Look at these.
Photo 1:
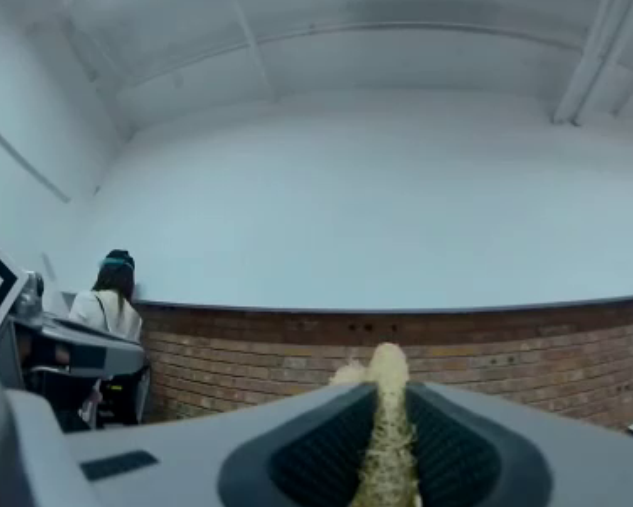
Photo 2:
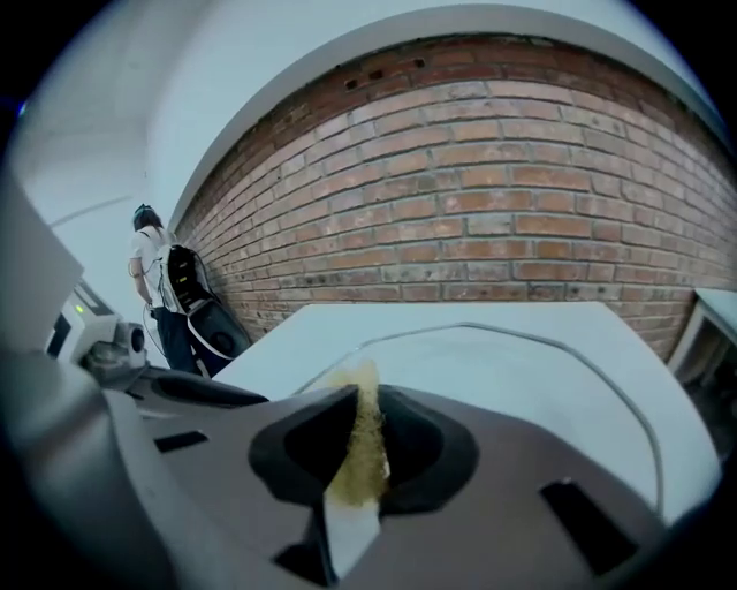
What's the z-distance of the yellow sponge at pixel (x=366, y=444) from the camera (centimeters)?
Its depth is about 8.7cm.
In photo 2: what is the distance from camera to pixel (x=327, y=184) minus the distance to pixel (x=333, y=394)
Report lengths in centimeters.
Around 36.8cm deeper.
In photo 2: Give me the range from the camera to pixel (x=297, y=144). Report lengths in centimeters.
Somewhere near 42.8cm.
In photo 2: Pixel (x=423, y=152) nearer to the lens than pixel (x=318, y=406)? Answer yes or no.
no
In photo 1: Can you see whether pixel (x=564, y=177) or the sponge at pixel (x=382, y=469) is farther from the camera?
Probably pixel (x=564, y=177).
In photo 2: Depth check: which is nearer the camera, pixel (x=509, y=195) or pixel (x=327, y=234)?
Pixel (x=509, y=195) is nearer.
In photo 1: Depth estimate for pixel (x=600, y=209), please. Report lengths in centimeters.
83.3cm or so.
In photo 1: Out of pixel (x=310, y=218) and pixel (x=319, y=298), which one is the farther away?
I think pixel (x=310, y=218).
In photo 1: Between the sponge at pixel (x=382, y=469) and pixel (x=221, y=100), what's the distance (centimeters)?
Roughly 245.7cm.
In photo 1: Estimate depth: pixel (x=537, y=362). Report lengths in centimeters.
That's 79.3cm.
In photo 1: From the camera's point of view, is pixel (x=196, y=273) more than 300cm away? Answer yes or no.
no
